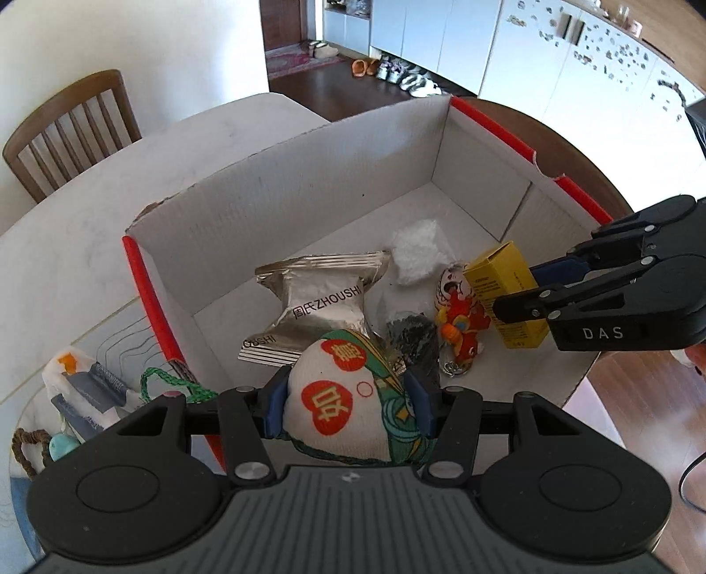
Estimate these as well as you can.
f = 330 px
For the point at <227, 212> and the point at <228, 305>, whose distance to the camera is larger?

The point at <228, 305>.

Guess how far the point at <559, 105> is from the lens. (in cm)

119.1 centimeters.

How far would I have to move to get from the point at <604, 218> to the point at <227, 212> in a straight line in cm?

26.3 centimeters.

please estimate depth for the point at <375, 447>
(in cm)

10.9 centimeters.

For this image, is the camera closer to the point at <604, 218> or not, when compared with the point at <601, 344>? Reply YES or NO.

NO.

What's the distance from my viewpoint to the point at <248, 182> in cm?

19.6 centimeters.

